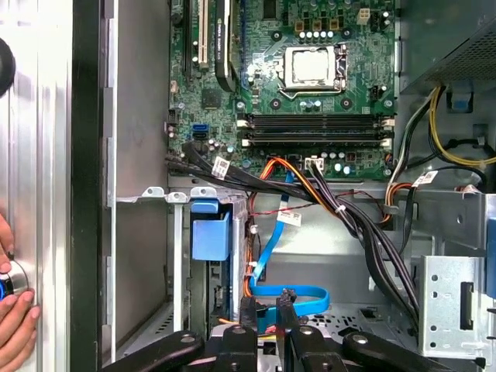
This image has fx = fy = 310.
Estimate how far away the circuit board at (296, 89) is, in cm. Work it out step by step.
Physical span ≈ 23.9 cm
Endpoints: (170, 89), (394, 89)
Span in pixels = 394 - 170 = 224 px
Distance = focal length · physical span / span in pixels = 310 · 23.9 / 224 = 33.1 cm
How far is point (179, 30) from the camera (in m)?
0.344
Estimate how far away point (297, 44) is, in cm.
32.9
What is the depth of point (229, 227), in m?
0.209
